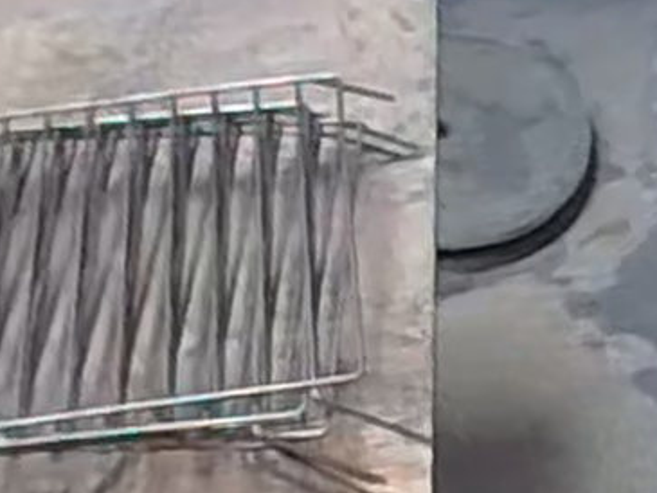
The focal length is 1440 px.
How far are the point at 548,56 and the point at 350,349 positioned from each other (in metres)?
0.928

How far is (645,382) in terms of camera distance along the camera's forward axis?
4.093 ft

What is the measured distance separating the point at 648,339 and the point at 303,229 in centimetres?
62.3

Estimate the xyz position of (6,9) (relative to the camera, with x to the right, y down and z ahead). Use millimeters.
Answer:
(-185, -138, 879)

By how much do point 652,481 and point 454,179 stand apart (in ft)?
1.206

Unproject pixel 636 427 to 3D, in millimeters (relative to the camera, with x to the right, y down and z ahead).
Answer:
(265, 157, 1222)

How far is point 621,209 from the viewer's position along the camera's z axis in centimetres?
137.7

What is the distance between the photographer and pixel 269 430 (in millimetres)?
600

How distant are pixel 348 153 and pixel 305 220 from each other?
4.0 centimetres

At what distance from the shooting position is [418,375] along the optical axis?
0.666 m

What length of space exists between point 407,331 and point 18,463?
181 mm

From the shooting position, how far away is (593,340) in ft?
4.228

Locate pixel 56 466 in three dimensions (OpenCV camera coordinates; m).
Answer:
(-0.119, 0.098, 0.666)

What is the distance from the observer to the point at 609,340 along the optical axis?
128.4cm

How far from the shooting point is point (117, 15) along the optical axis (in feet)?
2.842

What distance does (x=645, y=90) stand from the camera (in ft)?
4.871

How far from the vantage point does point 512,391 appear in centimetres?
126.7
